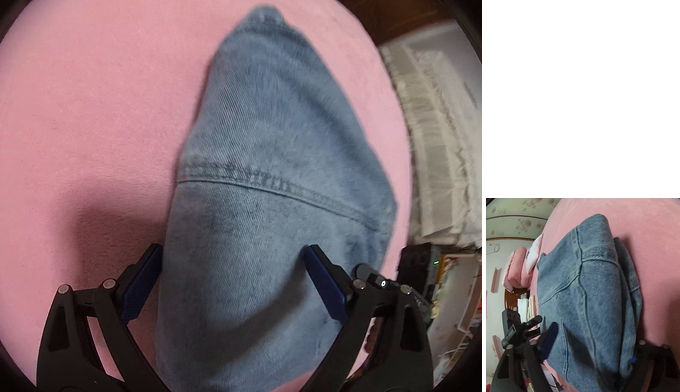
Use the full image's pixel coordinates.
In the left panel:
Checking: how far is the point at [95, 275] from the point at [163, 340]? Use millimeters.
63mm
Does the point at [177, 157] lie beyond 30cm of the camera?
No
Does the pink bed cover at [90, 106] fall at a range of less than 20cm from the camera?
Yes
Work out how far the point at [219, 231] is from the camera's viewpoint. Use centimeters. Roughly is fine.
10cm
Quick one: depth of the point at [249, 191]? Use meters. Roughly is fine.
0.10m
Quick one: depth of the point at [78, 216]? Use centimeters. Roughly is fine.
9cm
